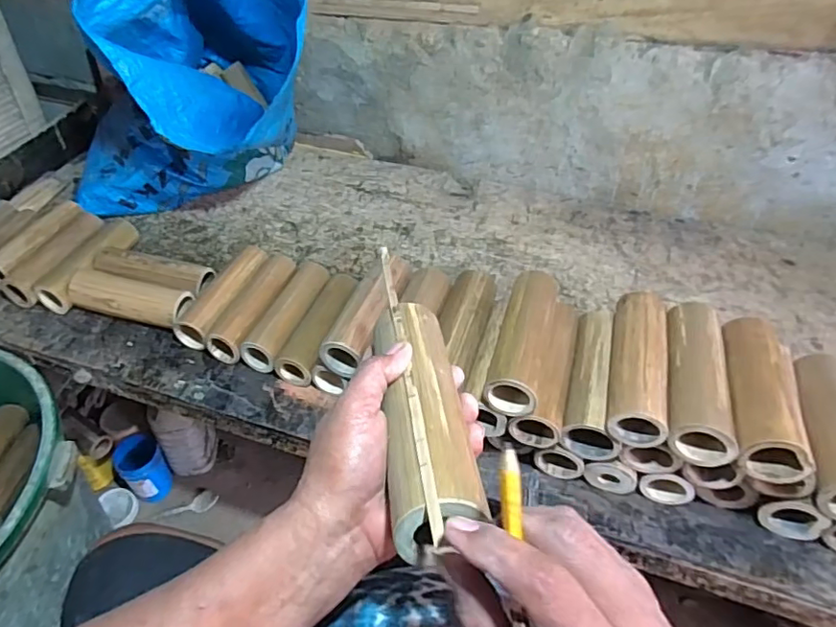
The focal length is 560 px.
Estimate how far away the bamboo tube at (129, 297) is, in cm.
81.3
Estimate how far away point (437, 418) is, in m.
0.328
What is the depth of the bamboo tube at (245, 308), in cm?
79.7
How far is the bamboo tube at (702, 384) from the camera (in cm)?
57.0
